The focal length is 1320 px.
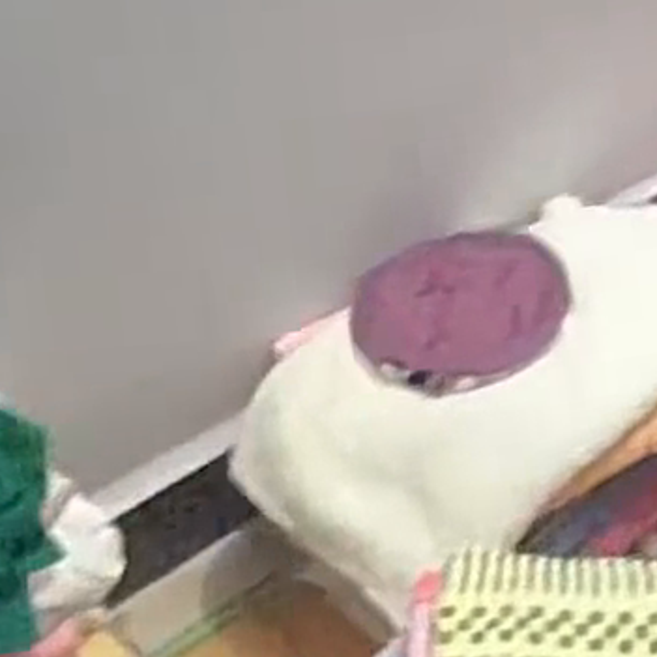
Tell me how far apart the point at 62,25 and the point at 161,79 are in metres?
0.070

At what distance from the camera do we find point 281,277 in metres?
0.917

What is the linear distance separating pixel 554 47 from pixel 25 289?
417 mm

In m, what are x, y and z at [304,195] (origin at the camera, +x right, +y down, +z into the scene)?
(-0.016, -0.092, 0.920)

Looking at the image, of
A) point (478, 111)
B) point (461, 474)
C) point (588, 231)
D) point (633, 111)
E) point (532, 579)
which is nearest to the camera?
point (532, 579)

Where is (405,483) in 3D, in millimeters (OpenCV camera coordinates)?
(45, 91, 777)

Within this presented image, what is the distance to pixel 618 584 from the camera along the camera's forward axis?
56.6 cm

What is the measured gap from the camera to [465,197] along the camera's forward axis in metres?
0.957

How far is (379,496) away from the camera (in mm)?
776

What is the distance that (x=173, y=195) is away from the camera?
896 mm

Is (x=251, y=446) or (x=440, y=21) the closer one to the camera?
(x=251, y=446)

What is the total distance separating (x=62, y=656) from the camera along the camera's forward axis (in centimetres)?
66.9

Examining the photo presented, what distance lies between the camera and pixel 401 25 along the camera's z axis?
915 mm

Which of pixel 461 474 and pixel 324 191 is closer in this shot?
pixel 461 474

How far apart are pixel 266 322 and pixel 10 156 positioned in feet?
0.645

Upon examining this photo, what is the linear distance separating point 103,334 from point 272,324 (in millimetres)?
113

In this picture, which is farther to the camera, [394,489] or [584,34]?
[584,34]

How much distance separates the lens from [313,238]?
3.024ft

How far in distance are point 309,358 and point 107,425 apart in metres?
0.140

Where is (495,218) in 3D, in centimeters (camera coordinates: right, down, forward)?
(12.4, -8.2, 97.4)

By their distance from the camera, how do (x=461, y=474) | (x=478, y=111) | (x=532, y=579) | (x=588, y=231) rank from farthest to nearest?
(x=478, y=111) → (x=588, y=231) → (x=461, y=474) → (x=532, y=579)

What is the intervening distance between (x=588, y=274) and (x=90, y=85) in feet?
1.120

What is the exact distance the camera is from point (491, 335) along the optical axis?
2.677 ft
